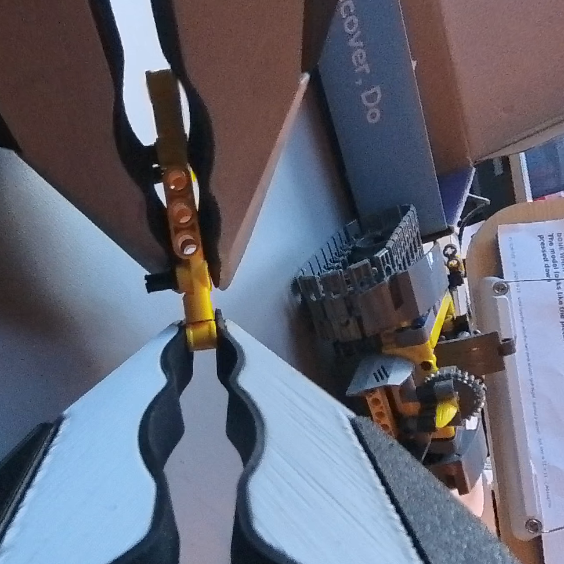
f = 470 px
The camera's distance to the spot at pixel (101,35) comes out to 9.1 cm.
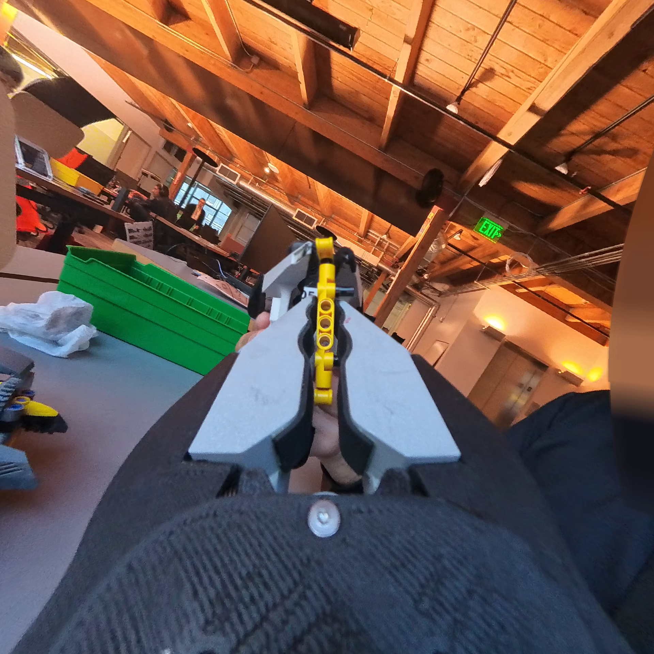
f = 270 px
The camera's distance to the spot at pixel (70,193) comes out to 160.0 cm.
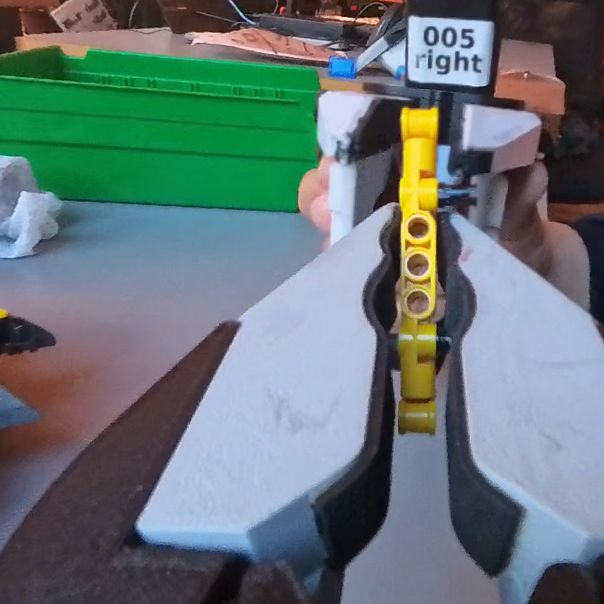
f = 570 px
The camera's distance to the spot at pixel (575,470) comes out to 6.7 cm.
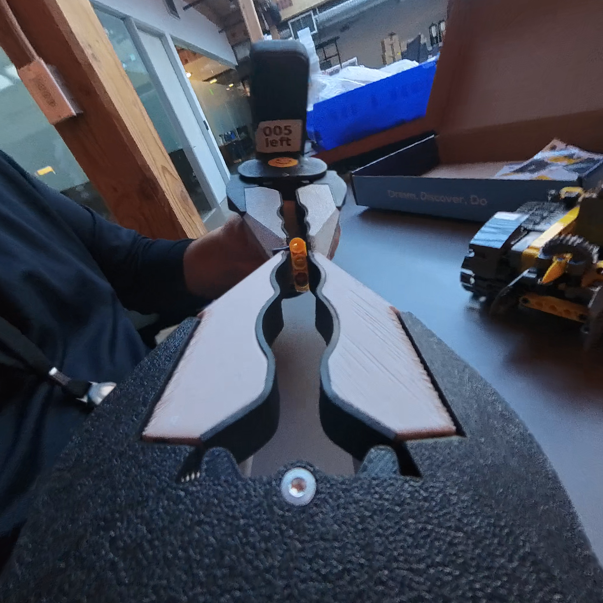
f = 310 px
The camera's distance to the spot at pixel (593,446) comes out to 16.9 cm.
